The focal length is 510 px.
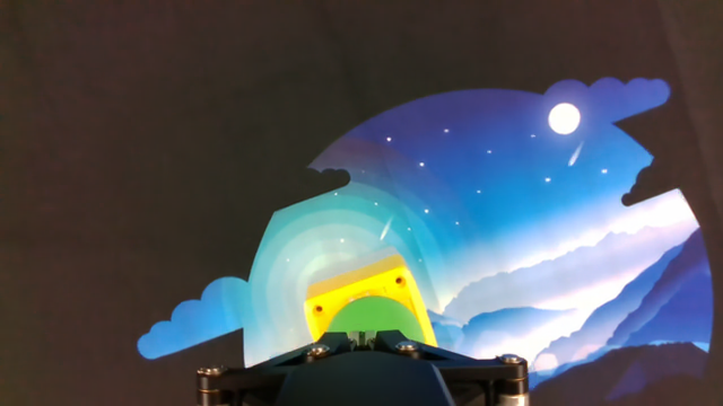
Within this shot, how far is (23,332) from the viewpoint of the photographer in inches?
14.71

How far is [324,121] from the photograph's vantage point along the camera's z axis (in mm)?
365

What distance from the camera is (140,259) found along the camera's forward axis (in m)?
0.371

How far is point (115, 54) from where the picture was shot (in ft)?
1.157

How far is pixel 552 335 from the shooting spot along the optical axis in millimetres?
395

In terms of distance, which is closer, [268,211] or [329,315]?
[329,315]

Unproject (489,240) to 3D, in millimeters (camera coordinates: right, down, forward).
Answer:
(93, 23, 382)

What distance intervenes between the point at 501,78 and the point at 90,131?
0.958 feet

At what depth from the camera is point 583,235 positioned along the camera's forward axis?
385 millimetres

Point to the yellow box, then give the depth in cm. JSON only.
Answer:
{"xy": [364, 291], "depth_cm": 31.2}

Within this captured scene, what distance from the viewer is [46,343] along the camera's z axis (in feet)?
1.232

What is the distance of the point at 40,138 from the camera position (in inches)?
14.05

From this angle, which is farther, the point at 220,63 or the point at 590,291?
the point at 590,291

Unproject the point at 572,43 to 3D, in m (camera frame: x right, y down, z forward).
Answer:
(0.148, -0.120, 0.367)

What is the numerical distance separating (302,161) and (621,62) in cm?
24.2

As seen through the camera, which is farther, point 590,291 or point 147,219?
point 590,291

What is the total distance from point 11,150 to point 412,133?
0.282 m

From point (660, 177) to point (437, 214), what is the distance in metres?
0.169
